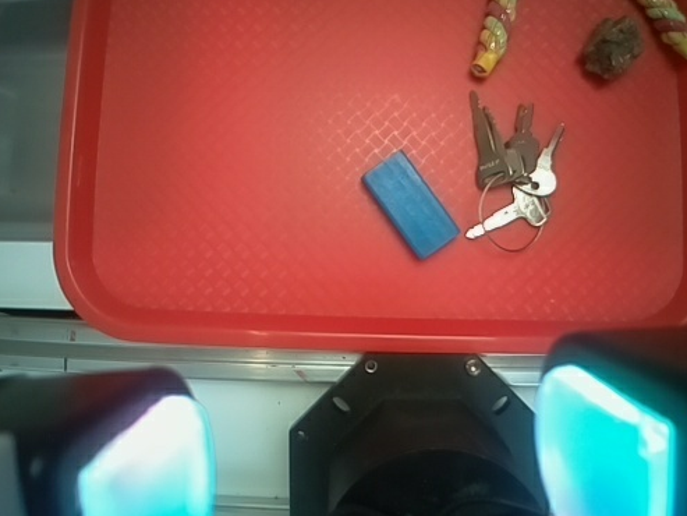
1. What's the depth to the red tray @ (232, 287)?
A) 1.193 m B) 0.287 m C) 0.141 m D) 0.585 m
B
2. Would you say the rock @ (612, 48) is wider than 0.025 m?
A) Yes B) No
A
